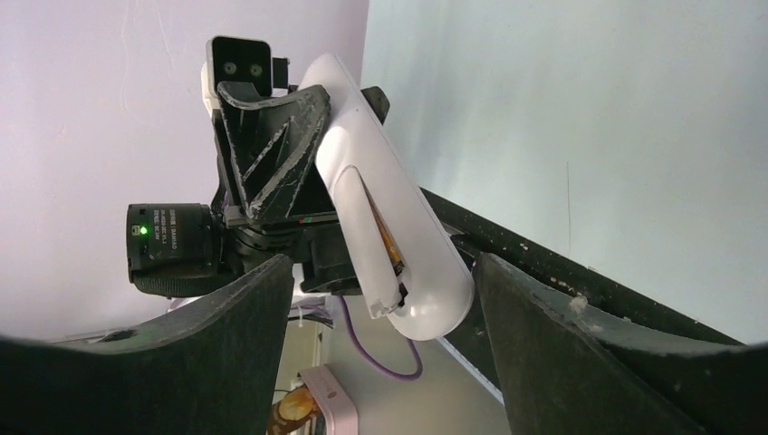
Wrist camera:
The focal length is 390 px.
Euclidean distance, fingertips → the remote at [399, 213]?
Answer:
approx 0.8 in
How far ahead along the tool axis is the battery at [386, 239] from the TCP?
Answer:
0.3 in ahead.
